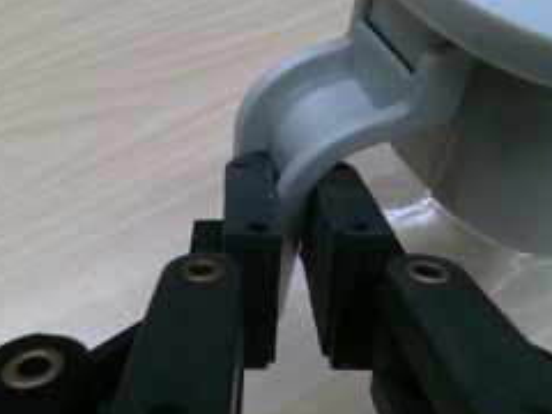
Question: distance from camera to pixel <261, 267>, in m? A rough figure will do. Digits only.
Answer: 0.08

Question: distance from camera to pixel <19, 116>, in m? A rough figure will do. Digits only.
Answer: 0.21

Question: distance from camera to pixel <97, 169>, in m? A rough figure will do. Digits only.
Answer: 0.19

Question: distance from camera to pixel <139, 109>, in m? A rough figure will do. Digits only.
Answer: 0.21

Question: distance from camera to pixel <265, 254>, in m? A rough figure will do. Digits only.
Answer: 0.08

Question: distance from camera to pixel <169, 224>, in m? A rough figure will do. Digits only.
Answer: 0.18

